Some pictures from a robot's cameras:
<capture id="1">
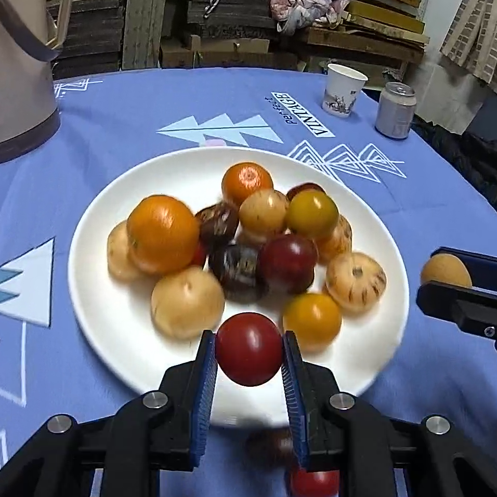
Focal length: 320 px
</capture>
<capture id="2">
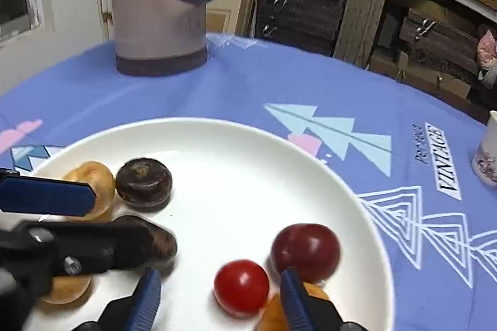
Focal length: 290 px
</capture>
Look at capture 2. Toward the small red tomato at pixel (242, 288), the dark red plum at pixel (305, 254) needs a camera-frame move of 1.3 inches to the left, 0.6 inches down and 0.2 inches back.
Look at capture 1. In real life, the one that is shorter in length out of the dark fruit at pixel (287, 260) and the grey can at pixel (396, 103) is the dark fruit.
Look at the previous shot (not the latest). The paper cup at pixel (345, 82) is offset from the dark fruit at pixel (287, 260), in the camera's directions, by 5.4 inches to the right, 11.7 inches up and 10.3 inches forward.
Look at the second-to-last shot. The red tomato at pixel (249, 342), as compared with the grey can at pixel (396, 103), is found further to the left in the image.
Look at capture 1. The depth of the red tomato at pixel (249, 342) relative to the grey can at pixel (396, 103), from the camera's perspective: closer.
